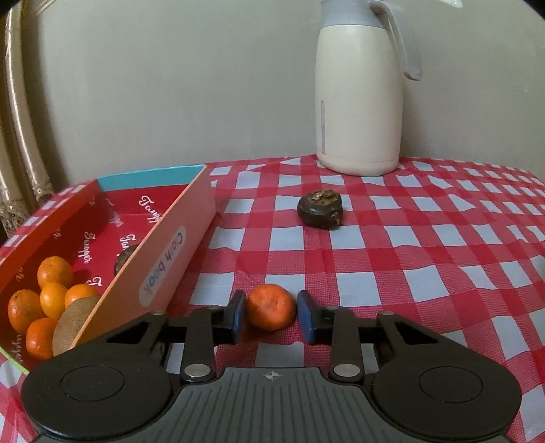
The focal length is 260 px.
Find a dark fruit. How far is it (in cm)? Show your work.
Pixel: (318, 208)
Edges: (297, 209), (342, 209)
Apparent size = 342 - 297 = 45 px
Actual size ≈ 4.3 cm
Distance from the camera = focal length × actual size / apparent size = 260 × 4.3 / 45 = 24.8 cm
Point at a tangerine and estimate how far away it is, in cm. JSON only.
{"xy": [271, 308], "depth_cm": 13.9}
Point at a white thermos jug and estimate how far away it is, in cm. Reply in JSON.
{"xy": [358, 85], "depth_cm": 26.1}
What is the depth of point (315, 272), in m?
0.19
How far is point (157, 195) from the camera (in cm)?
27.3
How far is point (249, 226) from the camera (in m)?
0.25
